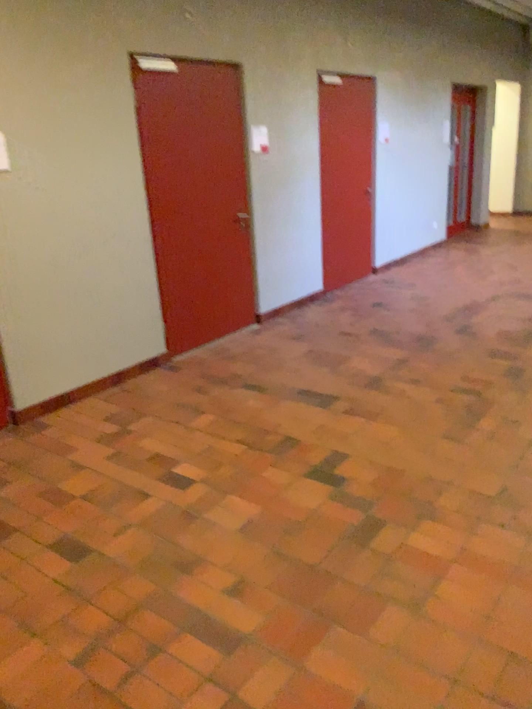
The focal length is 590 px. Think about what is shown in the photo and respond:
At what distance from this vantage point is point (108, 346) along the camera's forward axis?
4.14m

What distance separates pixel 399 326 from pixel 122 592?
3304 mm

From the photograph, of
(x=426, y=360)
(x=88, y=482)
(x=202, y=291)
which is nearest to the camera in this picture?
(x=88, y=482)

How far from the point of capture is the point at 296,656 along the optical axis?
73.1 inches

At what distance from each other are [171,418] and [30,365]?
935mm

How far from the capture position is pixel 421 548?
231 cm

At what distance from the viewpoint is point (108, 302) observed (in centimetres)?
407

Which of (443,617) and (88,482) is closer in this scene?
(443,617)

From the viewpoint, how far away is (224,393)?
3.95 metres

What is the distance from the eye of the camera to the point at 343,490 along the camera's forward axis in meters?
2.75

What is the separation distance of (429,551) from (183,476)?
1256 mm

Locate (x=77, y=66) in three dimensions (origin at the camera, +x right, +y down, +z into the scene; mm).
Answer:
(-1146, -1717, 3609)

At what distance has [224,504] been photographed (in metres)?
2.71

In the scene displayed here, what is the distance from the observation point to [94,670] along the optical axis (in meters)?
1.84

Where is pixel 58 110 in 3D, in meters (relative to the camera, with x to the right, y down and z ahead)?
(-1.24, -1.42, 3.55)

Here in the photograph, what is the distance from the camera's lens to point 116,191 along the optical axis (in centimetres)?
400

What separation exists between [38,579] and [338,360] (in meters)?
2.63

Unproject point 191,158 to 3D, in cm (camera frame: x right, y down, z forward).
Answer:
(-57, -146, 454)

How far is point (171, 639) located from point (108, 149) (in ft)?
10.1

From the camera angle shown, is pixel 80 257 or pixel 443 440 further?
pixel 80 257

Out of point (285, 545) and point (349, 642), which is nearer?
point (349, 642)

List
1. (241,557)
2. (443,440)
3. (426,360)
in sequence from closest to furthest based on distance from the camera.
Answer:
(241,557) < (443,440) < (426,360)

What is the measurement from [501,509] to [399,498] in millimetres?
435
